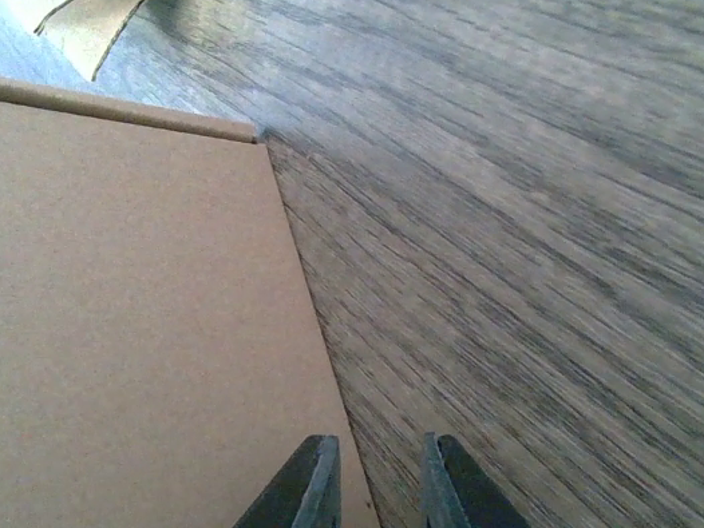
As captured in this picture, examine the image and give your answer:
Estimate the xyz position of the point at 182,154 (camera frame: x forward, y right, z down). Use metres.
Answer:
(0.123, -0.039, -0.025)

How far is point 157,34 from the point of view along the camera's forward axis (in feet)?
0.653

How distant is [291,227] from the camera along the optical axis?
13.4cm

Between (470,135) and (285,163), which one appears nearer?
(470,135)

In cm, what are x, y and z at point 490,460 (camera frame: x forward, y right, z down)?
(8.9, 2.4, 3.4)

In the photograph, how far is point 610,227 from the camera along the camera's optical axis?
7.6 cm

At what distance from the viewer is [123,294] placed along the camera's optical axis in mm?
97

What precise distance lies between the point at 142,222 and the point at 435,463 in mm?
73

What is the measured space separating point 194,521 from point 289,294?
53 mm

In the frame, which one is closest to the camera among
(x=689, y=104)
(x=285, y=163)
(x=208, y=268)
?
(x=689, y=104)

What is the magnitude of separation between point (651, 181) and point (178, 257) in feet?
0.283

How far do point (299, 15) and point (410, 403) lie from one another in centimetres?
9.9

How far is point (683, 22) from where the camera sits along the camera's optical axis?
0.069 meters

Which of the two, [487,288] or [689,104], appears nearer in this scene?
[689,104]

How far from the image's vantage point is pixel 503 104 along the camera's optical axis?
8.9 cm

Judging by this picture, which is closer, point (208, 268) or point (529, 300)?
point (529, 300)

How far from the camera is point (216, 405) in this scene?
9.6cm

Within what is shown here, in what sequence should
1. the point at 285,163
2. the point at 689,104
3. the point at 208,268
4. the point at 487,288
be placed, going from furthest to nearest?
the point at 285,163 > the point at 208,268 > the point at 487,288 > the point at 689,104

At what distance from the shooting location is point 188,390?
0.309 ft

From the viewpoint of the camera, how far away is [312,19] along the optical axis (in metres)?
0.130

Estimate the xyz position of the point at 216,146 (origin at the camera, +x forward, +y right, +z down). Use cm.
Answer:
(13.1, -3.3, -2.9)

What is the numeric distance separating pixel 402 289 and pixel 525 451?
0.038m

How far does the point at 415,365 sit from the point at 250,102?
0.298ft
